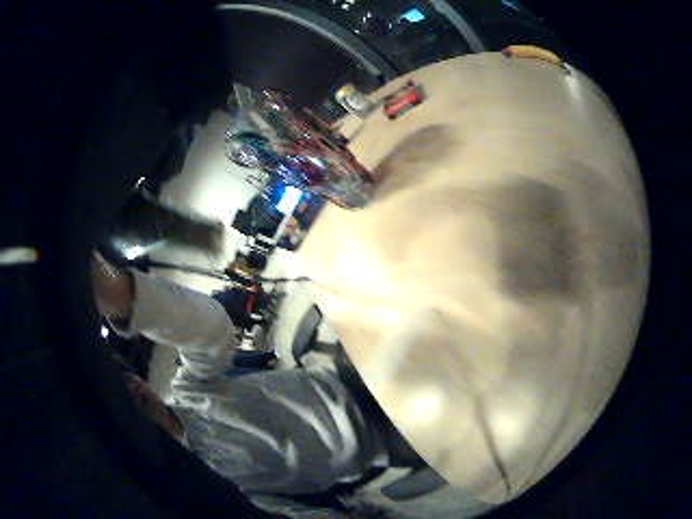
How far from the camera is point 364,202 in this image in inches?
9.11
